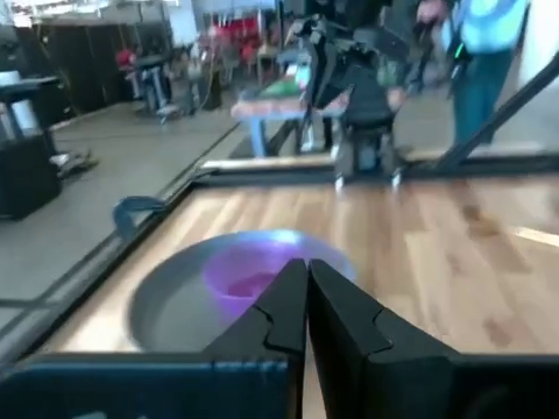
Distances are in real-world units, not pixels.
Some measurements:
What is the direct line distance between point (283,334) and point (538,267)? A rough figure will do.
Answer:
It's about 19 inches.
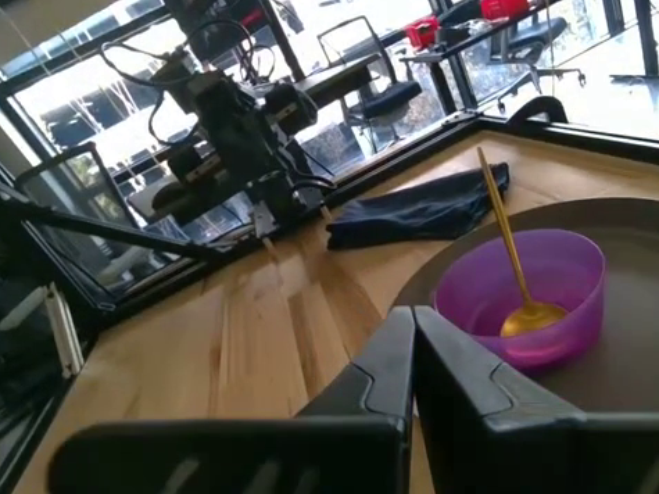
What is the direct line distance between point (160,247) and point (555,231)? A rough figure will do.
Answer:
It's about 25 inches.
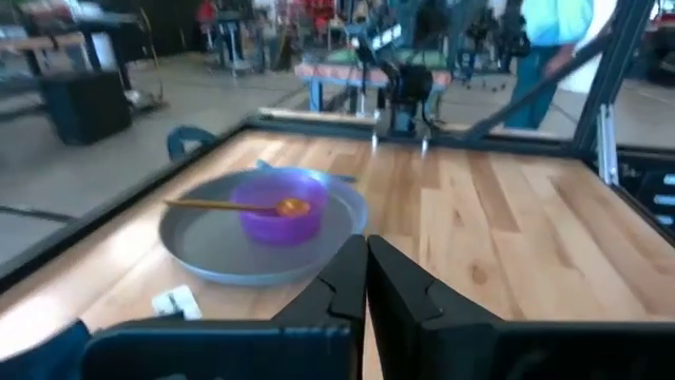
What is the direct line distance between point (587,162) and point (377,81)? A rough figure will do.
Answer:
It's about 41 inches.
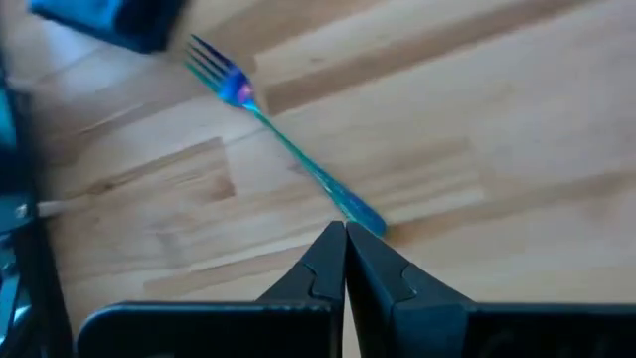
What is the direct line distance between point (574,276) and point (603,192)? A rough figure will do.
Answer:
It's about 2 inches.
